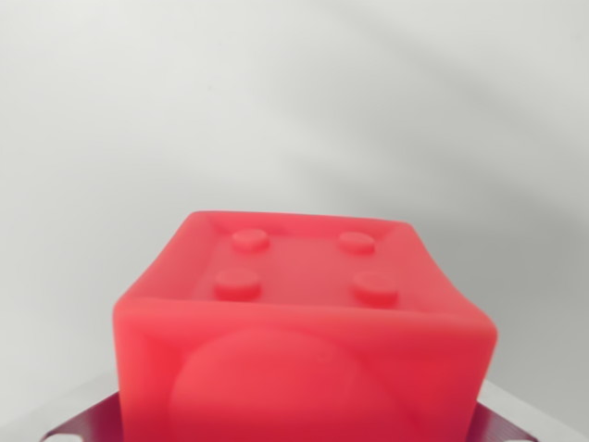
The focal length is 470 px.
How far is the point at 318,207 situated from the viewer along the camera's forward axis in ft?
0.79

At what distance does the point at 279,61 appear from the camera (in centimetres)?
22.3

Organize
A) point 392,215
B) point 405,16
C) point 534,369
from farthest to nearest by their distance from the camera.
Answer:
point 534,369 → point 392,215 → point 405,16

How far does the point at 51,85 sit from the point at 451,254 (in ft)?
0.71

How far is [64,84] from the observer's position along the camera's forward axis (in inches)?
8.94

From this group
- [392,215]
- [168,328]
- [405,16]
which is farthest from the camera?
[392,215]

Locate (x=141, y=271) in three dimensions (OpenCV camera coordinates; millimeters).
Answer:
(-82, 27, 253)

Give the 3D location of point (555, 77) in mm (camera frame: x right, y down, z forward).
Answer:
(124, -68, 223)

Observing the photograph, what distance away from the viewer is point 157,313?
67 mm

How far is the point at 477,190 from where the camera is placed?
23.9 cm

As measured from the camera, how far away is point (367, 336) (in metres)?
0.07

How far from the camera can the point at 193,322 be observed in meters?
0.07

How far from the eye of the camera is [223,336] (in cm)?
6.8

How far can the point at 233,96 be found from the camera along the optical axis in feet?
0.75

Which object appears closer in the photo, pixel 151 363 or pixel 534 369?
pixel 151 363

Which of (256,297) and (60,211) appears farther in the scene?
(60,211)

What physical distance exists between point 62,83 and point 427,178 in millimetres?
183

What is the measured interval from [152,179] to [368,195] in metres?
0.11

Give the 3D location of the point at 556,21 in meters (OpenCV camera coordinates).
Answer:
(0.121, -0.092, 0.216)

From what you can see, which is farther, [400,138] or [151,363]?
[400,138]

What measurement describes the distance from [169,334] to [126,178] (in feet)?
0.62

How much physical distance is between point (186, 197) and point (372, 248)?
16.6 centimetres

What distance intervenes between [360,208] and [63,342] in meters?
0.18
